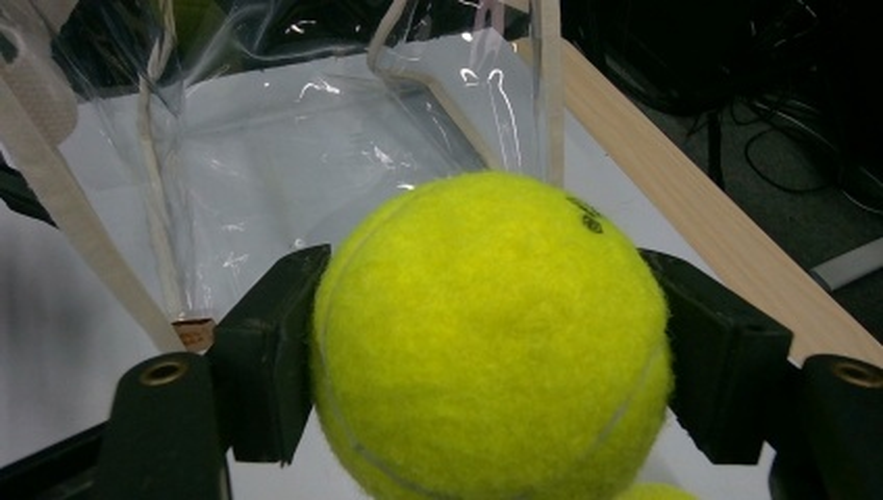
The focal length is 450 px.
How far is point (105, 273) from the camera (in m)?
0.167
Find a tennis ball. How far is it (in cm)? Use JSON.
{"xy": [492, 376], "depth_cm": 6.4}
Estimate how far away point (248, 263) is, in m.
0.299
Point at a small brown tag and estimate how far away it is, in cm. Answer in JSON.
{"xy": [194, 330], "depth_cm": 21.6}
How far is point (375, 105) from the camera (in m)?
0.399
